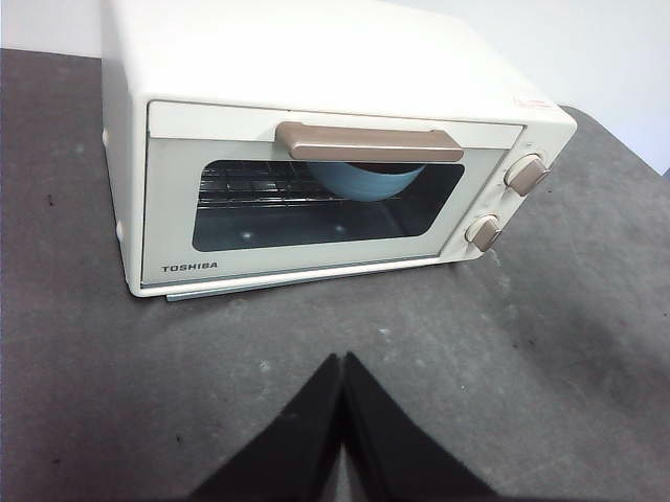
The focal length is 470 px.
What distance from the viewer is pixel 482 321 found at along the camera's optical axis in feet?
1.687

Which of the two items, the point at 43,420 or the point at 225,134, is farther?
the point at 43,420

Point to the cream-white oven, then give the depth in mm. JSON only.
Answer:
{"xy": [315, 137], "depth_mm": 292}

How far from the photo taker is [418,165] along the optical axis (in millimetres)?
401

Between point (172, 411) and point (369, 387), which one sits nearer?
point (369, 387)

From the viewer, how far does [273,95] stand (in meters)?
0.286

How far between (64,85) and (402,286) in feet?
1.524

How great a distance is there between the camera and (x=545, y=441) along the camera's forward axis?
0.432m

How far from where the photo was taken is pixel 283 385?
387 mm

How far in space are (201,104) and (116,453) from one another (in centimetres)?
23.1

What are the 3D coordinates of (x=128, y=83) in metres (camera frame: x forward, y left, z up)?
(0.263, 0.118, 0.093)

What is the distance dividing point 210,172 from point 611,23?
0.991m

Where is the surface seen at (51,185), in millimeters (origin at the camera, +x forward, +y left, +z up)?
(455, 277, 63)

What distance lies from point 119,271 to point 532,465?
0.392 metres

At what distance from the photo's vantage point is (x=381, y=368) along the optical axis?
429 millimetres

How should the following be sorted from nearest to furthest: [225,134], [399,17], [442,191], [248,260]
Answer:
[225,134] < [248,260] < [442,191] < [399,17]

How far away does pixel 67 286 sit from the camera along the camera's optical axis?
0.387m

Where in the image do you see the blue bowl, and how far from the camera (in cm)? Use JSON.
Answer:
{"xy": [366, 181], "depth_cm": 38.3}

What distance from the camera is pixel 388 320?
473 mm
